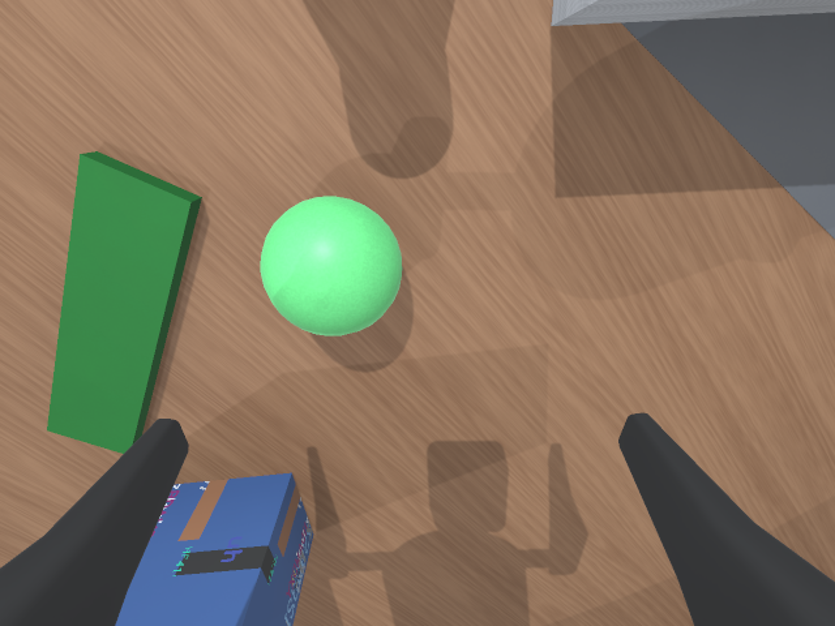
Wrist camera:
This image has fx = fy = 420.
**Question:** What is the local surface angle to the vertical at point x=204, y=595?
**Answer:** 0 deg

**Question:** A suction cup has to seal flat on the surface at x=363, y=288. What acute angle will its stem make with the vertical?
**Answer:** 33 deg

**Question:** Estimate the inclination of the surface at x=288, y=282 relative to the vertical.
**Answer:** 66 deg

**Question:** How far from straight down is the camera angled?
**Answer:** 27 deg

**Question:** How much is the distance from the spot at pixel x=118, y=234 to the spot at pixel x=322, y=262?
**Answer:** 81 millimetres

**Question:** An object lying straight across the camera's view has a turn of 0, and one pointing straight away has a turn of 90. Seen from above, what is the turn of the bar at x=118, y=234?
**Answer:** 64 deg

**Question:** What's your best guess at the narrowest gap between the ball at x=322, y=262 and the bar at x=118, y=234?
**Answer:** 30 millimetres

